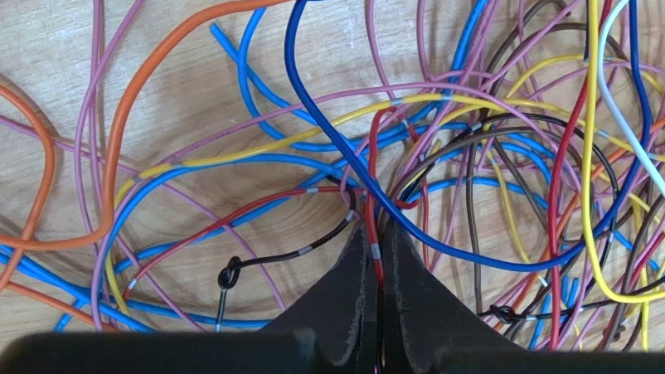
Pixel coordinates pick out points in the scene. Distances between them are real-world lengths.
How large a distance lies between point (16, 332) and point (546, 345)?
158 mm

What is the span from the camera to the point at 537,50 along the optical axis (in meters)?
0.14

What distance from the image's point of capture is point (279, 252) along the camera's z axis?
0.493 feet

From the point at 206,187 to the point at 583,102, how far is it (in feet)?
0.34

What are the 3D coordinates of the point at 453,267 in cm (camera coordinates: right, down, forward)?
(3.8, 2.5, 16.3)

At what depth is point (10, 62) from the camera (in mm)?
121

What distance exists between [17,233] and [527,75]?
13.6cm

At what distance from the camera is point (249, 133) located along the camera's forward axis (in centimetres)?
13.7

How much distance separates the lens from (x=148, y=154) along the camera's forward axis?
0.13m

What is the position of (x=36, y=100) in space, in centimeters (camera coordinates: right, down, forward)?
(-6.5, -1.9, 12.5)

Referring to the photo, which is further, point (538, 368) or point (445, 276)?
point (445, 276)

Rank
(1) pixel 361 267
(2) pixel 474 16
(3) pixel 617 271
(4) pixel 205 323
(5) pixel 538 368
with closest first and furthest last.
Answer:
1. (5) pixel 538 368
2. (1) pixel 361 267
3. (2) pixel 474 16
4. (4) pixel 205 323
5. (3) pixel 617 271

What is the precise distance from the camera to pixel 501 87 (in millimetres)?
145

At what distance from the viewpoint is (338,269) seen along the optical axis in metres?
0.11

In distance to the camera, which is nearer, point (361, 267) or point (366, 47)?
point (361, 267)

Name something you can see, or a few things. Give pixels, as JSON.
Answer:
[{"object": "cables", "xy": [543, 152]}, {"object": "thin red wire", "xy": [370, 209]}]

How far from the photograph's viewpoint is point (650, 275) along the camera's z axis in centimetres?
18.0

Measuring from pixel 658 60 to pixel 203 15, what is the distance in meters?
0.13
